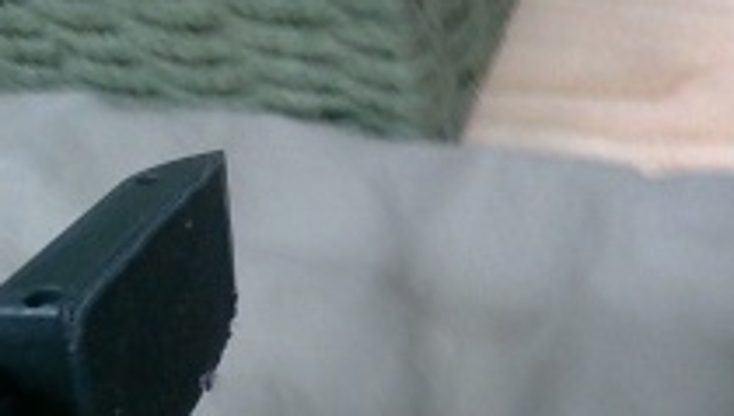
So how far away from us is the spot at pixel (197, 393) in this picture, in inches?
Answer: About 3.4 in.
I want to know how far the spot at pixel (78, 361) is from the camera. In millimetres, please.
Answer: Its depth is about 66 mm.
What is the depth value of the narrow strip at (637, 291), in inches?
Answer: About 5.0 in from the camera.
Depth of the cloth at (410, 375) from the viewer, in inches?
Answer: 5.5 in from the camera.
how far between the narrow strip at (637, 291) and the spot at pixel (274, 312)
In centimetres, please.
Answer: approx 6.8 cm
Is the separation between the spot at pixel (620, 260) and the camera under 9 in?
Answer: Yes.
